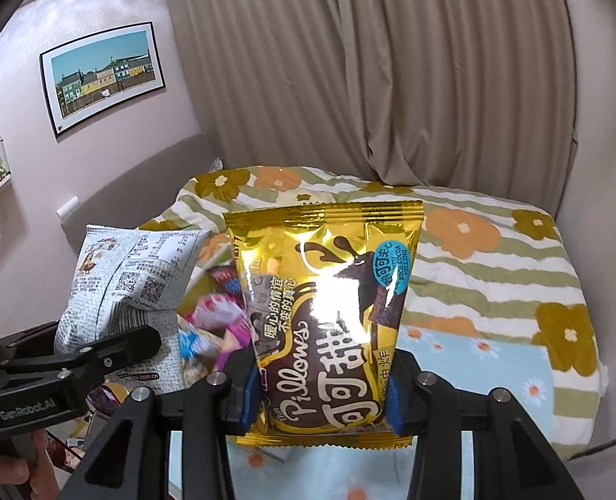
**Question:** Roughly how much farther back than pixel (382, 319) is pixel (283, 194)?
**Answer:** 1.148 m.

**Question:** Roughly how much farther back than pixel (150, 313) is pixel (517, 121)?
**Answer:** 0.708 m.

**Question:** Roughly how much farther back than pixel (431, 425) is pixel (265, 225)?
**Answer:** 0.041 m.

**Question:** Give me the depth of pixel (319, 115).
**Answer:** 1.285 m.

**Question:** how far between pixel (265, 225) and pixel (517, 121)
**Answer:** 1.408 m.

